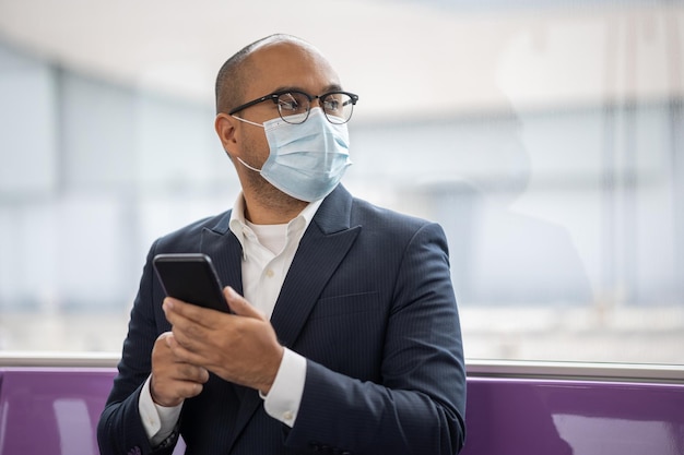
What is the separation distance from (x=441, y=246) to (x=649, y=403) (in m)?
0.61

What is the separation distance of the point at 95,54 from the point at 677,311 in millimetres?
1983

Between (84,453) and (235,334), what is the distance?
1040mm

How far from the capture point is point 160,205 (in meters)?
2.43

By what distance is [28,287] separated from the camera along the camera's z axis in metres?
2.58

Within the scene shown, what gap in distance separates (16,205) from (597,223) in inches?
76.9

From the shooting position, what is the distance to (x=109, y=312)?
2479 millimetres

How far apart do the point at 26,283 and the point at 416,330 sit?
1641 millimetres

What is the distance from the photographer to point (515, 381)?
1832 mm

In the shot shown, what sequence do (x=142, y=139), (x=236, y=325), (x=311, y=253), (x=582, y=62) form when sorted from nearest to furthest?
(x=236, y=325) → (x=311, y=253) → (x=582, y=62) → (x=142, y=139)

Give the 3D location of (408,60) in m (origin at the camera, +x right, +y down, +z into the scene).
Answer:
(0.19, -0.49, 2.14)

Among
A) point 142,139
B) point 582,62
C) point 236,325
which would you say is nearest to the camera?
point 236,325

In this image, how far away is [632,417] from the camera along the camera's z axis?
67.7 inches

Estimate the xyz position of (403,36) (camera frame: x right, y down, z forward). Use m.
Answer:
(0.18, -0.56, 2.14)

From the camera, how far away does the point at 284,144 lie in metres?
1.72

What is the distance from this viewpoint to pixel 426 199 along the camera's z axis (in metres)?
2.14

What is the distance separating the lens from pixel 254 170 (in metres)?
1.80

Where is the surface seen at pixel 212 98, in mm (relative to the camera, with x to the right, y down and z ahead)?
(-420, -418, 2385)

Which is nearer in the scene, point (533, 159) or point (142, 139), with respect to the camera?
point (533, 159)

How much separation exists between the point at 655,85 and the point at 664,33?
0.13m

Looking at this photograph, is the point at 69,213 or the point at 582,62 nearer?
the point at 582,62

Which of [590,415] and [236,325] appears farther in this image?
[590,415]

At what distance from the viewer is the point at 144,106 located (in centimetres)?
246
